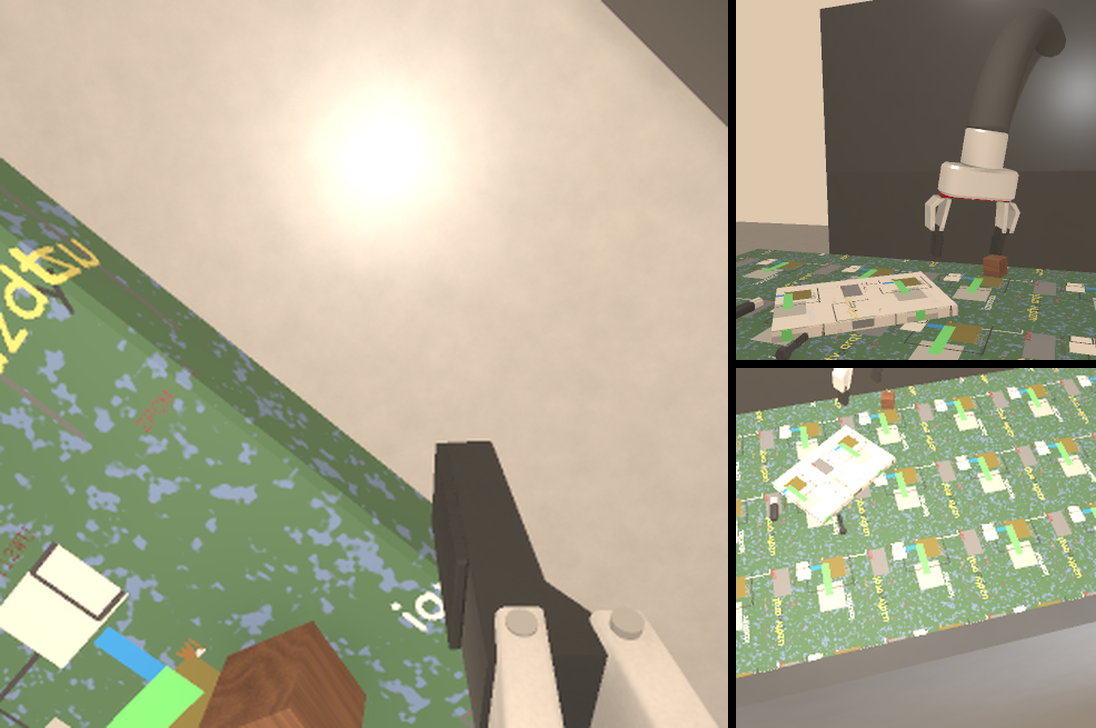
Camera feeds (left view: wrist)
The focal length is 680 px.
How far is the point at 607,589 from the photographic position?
1136 mm

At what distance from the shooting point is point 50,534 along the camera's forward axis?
175mm

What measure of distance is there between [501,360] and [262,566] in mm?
878

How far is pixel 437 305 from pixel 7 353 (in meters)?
0.86

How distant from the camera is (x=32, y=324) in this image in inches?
6.07

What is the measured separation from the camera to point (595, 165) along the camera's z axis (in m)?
0.90

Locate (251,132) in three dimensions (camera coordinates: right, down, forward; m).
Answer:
(-0.155, -0.322, 0.942)

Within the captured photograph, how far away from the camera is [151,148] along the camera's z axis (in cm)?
96.7

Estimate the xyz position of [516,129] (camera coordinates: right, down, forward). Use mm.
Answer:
(204, -312, 899)

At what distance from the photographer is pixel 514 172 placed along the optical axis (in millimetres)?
918

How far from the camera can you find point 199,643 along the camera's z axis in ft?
0.60

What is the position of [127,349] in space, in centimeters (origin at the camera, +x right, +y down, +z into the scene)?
(-5.3, -0.3, 15.4)

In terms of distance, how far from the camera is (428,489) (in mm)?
1108

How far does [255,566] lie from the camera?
0.17m

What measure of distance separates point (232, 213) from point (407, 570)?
2.907 ft
